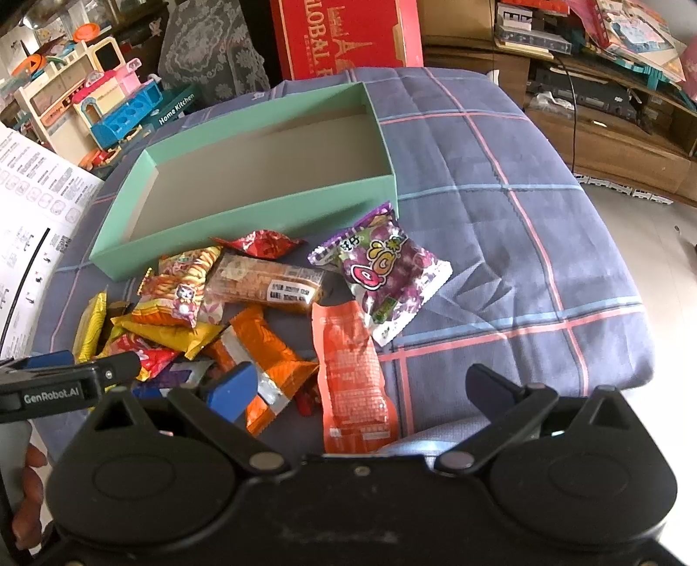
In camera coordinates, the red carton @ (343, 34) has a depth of 58.1 cm.
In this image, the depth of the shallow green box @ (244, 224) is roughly 30.7 cm.
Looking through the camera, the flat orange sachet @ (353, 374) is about 22.9 cm away.
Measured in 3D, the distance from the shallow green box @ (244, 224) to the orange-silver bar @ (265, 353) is 14.3 cm.
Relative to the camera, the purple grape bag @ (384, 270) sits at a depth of 27.5 cm.
